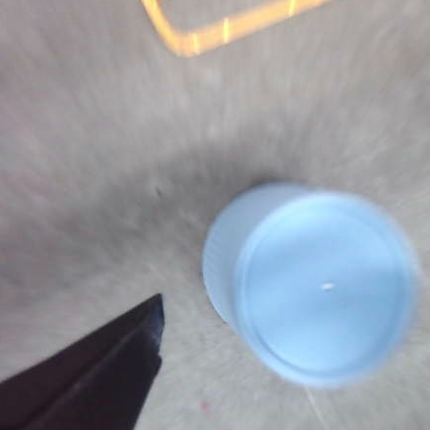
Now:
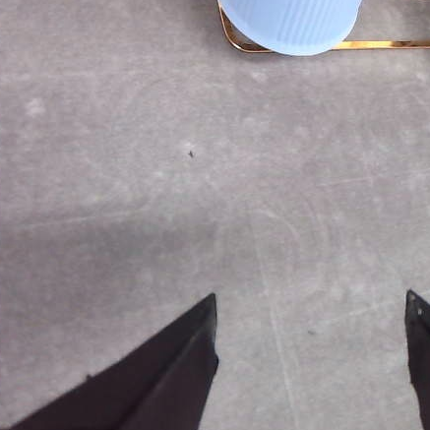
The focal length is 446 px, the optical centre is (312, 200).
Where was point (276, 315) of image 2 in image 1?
hidden
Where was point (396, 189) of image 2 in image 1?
[399, 162]
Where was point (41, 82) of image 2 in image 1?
out of view
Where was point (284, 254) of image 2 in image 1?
hidden
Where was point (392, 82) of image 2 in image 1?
[373, 27]
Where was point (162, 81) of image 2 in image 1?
[105, 117]
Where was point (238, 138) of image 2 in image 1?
[205, 157]
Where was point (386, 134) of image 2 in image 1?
[376, 97]
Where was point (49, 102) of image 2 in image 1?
out of view
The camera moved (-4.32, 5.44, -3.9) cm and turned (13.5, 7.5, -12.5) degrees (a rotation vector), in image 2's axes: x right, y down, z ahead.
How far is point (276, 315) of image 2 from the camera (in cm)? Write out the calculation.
Same point in image 1: hidden, so can't triangulate
Depth by eye ≈ 25.1 cm
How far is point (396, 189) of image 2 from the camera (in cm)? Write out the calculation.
Same point in image 1: (399, 162)
Lens distortion: small
Without the rotation = (399, 162) rotated by (-13.5, -7.5, 12.5) degrees = (335, 280)
Shift in y = 280 - 189 = 91 px
Pixels from centre = 280 - 200 = 80 px
Depth = (focal length × move down - pixels from centre × move ahead) / shift = (446 × 5.44 - 80 × (-3.9)) / 91 = (2426.24 - (-312)) / 91 = 2738.24 / 91 = 30.1 cm
